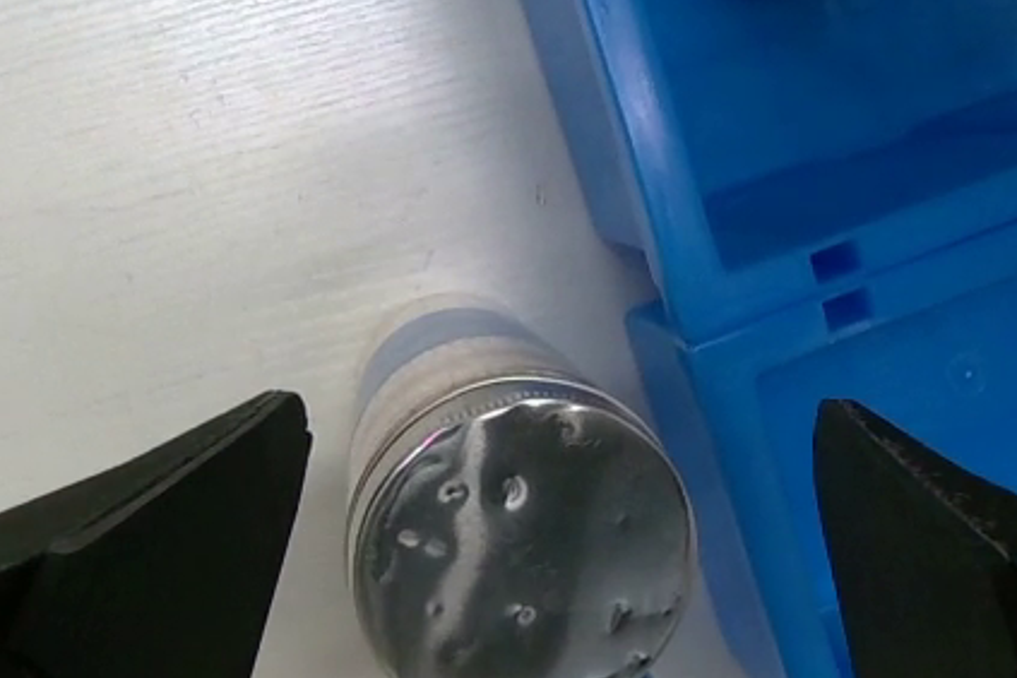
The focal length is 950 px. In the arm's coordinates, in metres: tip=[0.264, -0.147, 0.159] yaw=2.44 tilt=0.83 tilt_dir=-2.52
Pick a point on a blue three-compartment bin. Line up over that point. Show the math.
Blue three-compartment bin: at (986, 181)
Spot straight below the gripper: (552, 417)
Gap right in the image ≈ 0.104 m
Gap up in the image ≈ 0.041 m
Image right, in the arm's axes = (cos(yaw), sin(yaw)) = (cos(2.44), sin(2.44)) = (-0.764, 0.645)
Image up, in the arm's axes = (-sin(yaw), cos(yaw)) = (-0.645, -0.764)
Move = gap right * image right + gap up * image up = 0.104 * (-0.764, 0.645) + 0.041 * (-0.645, -0.764) = (-0.106, 0.036) m
Target = tip + move = (0.264, -0.147) + (-0.106, 0.036) = (0.158, -0.111) m
Length of the move = sqrt((-0.106)^2 + 0.036^2) = 0.112 m
Lined up already (within 0.02 m)? 0.112 >= 0.02, so no
